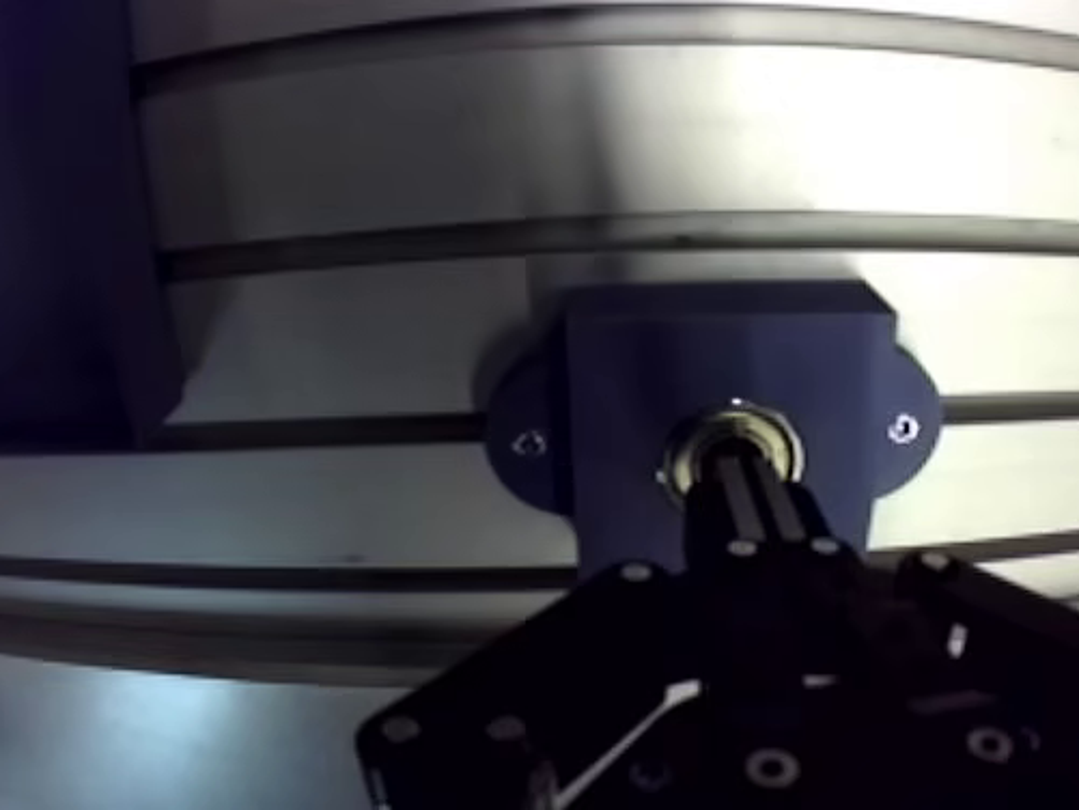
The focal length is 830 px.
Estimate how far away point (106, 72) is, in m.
0.16
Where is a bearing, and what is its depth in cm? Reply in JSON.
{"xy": [735, 416], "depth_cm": 18.2}
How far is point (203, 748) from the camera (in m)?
0.26
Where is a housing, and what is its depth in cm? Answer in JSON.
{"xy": [627, 378], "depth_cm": 18.3}
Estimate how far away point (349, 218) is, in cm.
18.9
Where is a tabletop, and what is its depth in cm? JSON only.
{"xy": [767, 154], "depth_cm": 18.4}
